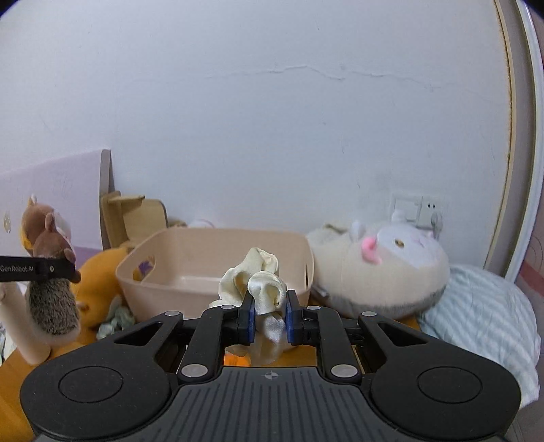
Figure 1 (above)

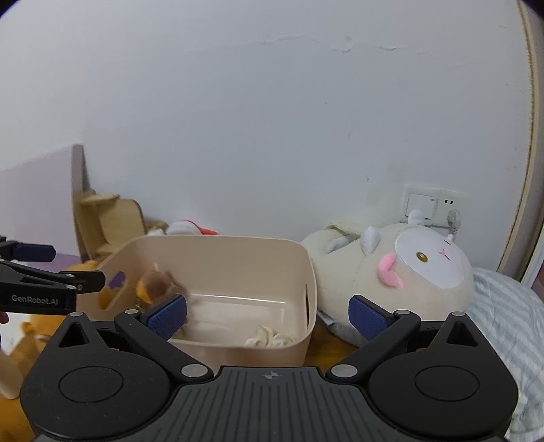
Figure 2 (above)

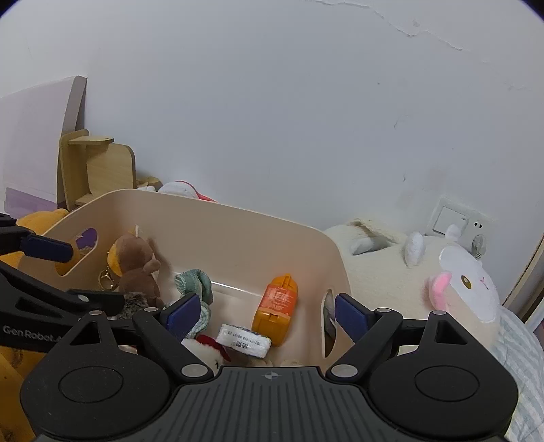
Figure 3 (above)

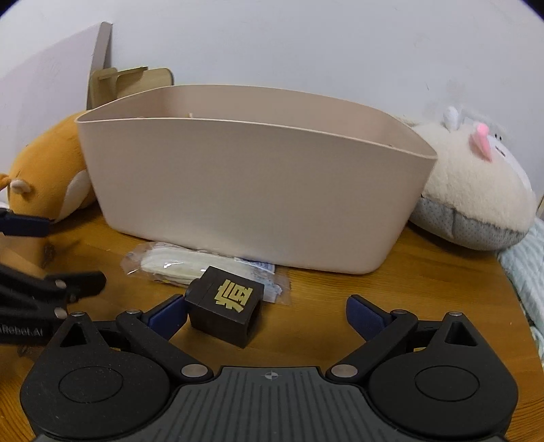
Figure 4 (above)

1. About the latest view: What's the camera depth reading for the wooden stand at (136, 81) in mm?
396 millimetres.
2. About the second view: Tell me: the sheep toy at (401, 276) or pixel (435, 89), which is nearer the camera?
The sheep toy at (401, 276).
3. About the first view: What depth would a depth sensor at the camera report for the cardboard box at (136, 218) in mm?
640 millimetres.
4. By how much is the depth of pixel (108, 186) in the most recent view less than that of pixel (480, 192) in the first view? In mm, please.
353 millimetres.
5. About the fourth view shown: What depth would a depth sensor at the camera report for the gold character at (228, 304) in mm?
131 millimetres.
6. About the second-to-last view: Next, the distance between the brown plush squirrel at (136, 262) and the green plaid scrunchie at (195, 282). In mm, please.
83 millimetres.
